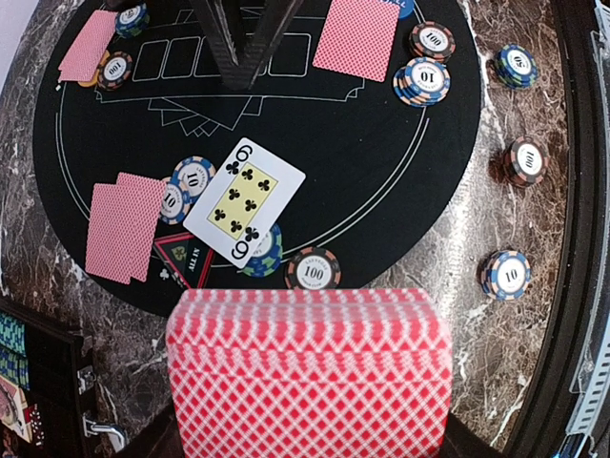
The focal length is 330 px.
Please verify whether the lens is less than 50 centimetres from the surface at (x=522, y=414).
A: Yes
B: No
A: Yes
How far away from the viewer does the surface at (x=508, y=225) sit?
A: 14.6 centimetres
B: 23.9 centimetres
B: 23.9 centimetres
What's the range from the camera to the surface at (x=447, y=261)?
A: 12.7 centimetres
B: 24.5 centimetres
B: 24.5 centimetres
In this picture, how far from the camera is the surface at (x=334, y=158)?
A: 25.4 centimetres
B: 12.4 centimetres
A: 25.4 centimetres
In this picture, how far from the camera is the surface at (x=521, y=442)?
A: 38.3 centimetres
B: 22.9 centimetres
B: 22.9 centimetres
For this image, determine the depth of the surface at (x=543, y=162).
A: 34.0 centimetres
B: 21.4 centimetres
B: 21.4 centimetres
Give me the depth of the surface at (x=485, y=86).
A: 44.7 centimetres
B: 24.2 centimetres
B: 24.2 centimetres
